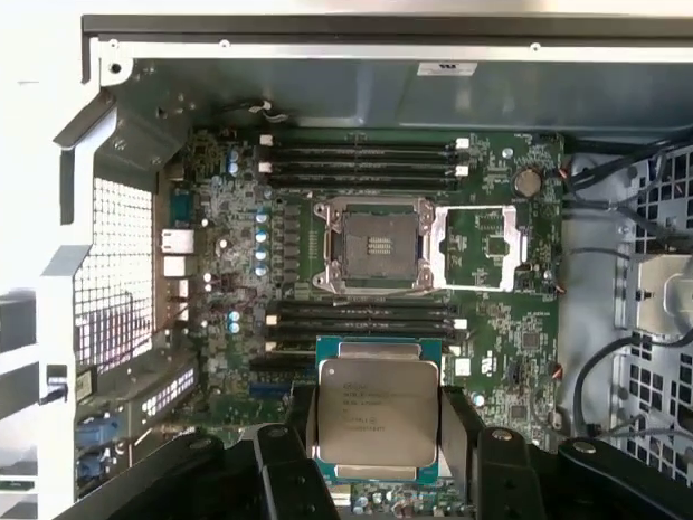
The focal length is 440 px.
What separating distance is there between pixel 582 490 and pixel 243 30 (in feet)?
0.686

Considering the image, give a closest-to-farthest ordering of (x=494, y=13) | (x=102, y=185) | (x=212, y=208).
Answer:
(x=494, y=13) → (x=102, y=185) → (x=212, y=208)

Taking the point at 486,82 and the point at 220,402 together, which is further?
the point at 220,402

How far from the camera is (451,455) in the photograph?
0.136 m

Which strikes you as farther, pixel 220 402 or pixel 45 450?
pixel 220 402

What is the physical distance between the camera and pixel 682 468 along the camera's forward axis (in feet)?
0.980

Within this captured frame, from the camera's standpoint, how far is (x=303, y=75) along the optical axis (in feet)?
0.831

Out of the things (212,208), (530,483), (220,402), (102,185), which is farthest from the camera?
(212,208)

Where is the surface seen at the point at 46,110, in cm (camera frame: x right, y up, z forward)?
(-13.8, 6.9, 20.1)

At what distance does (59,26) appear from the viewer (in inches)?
7.78

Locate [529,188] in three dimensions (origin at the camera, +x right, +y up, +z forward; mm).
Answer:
(142, 56, 344)

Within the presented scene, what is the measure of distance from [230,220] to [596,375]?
0.328 meters

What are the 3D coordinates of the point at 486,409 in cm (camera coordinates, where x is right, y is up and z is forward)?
(11.3, -12.1, 35.3)

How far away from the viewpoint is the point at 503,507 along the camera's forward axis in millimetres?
79

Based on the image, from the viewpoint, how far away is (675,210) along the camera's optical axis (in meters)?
0.313

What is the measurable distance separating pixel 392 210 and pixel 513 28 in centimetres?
16.9

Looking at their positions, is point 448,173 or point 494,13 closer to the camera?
point 494,13

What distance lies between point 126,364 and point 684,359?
14.62 inches

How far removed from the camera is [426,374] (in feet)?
0.527

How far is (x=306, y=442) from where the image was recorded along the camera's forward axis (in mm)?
119

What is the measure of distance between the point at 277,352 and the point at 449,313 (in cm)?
13.9

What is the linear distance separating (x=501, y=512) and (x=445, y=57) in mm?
183

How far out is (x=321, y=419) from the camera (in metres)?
0.159
